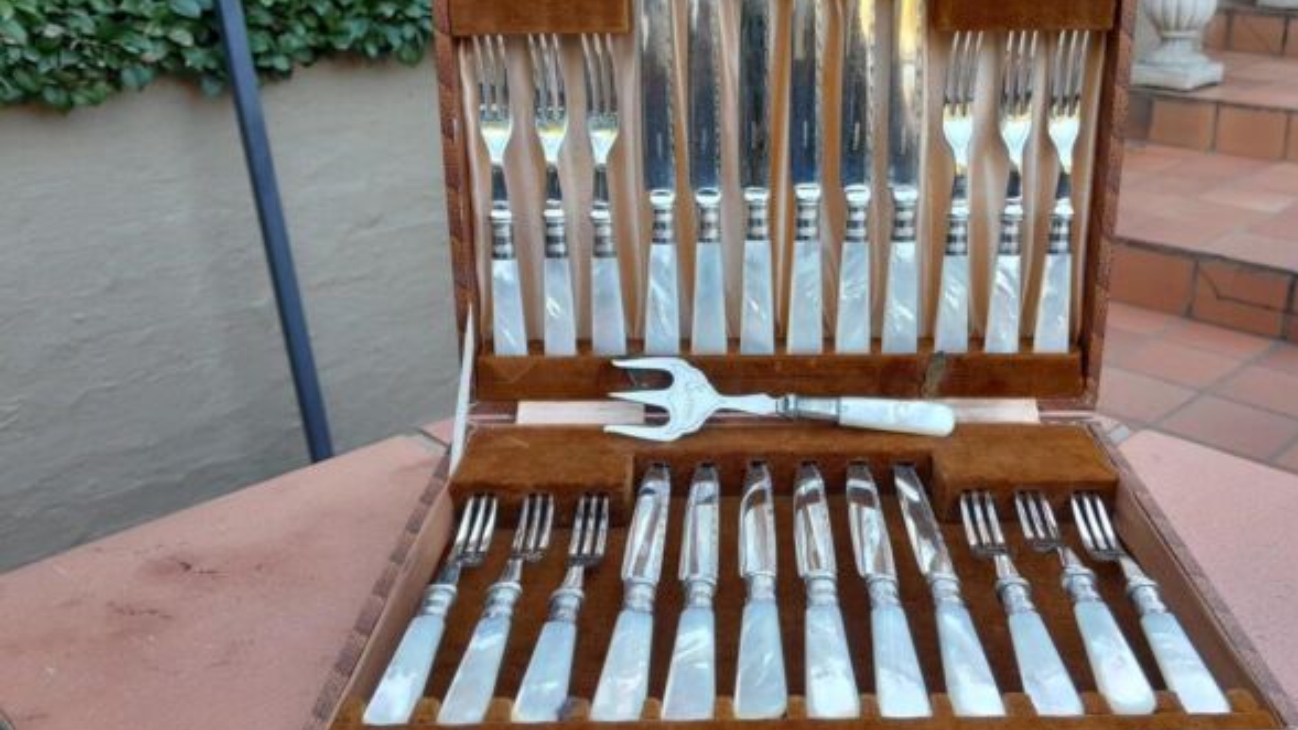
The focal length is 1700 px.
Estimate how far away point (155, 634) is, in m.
0.721
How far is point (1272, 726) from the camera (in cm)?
60.8
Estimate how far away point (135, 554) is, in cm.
77.8
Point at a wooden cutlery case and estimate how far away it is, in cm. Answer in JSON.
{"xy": [990, 395], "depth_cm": 84.2}
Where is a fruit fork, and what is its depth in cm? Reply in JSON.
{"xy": [430, 620], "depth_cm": 67.6}
